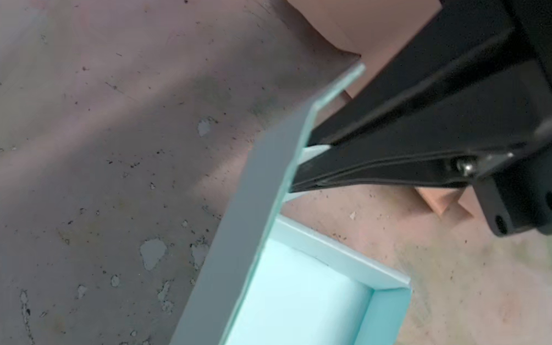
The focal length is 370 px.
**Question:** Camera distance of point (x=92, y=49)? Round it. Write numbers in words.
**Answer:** Twenty-nine centimetres.

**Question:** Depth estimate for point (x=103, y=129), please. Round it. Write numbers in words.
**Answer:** Twenty-seven centimetres.

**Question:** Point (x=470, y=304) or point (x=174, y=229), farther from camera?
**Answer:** Point (x=470, y=304).

